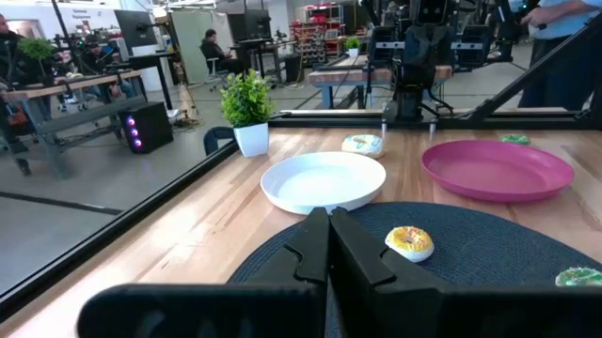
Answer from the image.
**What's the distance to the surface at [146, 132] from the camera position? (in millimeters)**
About 3459mm.

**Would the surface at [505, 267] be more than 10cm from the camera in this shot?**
Yes.

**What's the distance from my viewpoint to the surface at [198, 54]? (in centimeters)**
About 499.1cm.

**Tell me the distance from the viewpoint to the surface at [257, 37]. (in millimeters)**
About 4806mm.

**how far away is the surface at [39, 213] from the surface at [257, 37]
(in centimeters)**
About 372.0cm.

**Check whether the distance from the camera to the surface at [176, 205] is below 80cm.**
Yes.

